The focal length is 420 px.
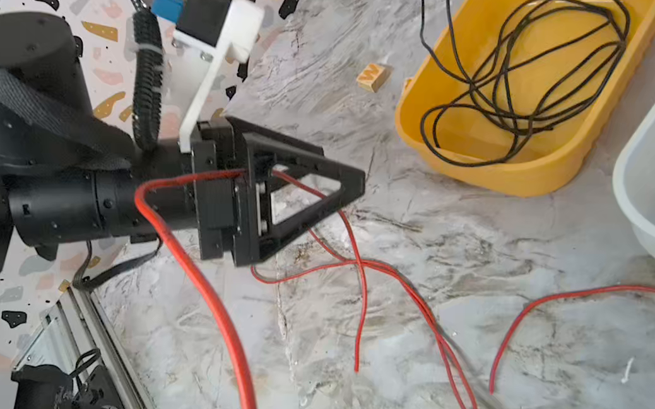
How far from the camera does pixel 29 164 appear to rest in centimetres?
19.0

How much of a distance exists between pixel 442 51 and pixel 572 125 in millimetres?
134

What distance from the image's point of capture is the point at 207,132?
234 mm

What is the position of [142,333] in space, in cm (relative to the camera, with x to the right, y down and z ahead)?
(-25.9, 16.9, 56.0)

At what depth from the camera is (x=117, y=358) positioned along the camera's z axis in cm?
56.1

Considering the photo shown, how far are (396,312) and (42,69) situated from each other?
1.134 feet

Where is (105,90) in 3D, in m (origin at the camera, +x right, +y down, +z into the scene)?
(-0.371, -0.178, 0.650)

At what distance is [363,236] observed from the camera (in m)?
0.475

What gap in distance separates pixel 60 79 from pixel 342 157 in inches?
15.31

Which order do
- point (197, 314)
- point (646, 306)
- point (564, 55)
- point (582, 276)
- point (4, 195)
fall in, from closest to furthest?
point (4, 195), point (646, 306), point (582, 276), point (564, 55), point (197, 314)

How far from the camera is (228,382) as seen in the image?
463mm

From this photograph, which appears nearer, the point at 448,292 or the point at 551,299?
the point at 551,299

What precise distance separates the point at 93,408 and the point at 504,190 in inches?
19.50

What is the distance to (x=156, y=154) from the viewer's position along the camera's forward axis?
0.235 metres

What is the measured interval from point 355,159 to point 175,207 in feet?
1.063

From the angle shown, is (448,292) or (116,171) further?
(448,292)

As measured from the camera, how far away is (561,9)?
1.617 ft

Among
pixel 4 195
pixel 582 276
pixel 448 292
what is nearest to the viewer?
pixel 4 195

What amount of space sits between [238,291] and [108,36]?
441mm

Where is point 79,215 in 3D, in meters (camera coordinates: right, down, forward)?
(-0.141, 0.006, 0.221)

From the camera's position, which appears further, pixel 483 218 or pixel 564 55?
pixel 564 55

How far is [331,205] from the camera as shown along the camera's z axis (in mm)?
253

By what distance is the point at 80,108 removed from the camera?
0.199m
